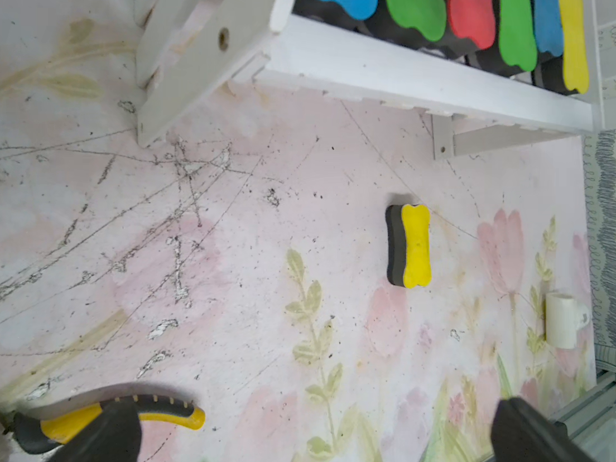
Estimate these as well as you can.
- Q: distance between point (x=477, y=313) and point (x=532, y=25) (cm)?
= 30.3
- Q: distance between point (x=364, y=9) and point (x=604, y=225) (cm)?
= 71.6
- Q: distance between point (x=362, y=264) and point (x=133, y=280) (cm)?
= 18.4
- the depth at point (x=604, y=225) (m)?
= 0.644
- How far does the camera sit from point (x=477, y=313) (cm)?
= 42.6
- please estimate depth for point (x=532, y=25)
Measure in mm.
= 204
